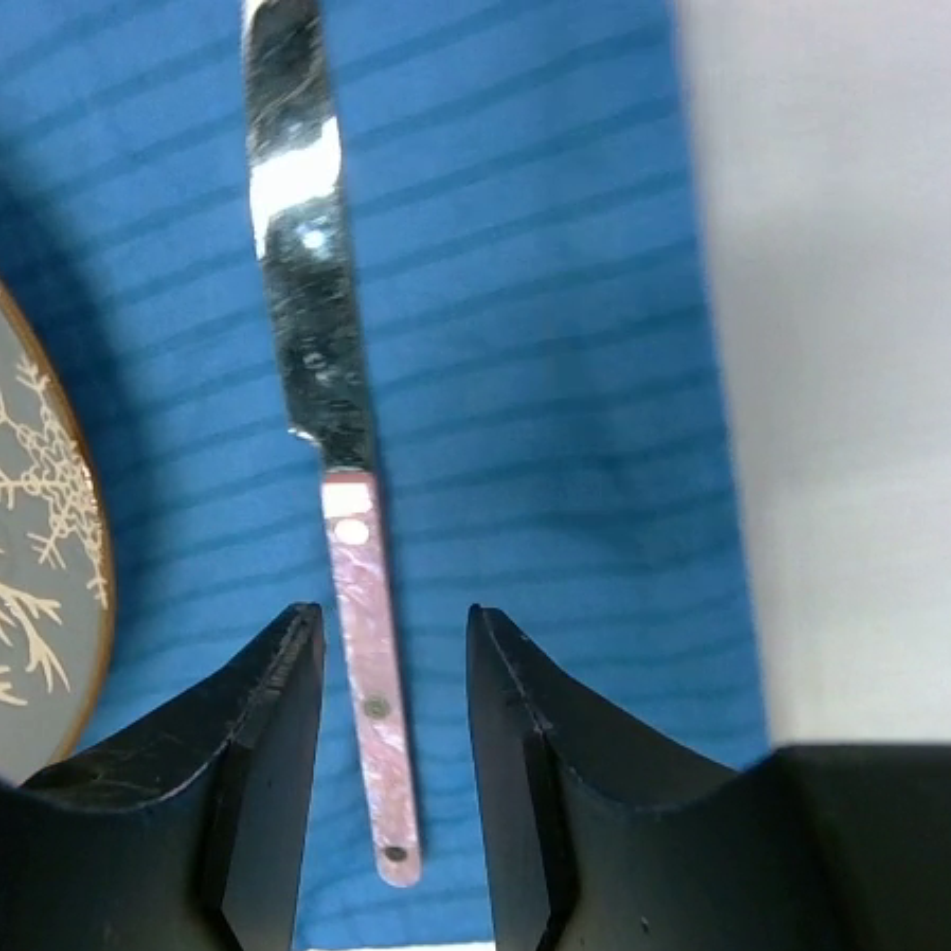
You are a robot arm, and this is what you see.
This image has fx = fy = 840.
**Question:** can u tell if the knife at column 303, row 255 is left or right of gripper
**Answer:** That's left.

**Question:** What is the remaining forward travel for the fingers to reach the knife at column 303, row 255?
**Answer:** 58 millimeters forward.

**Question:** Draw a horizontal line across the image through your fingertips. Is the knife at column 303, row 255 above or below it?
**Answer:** The knife at column 303, row 255 appears above the fingertips in the image.

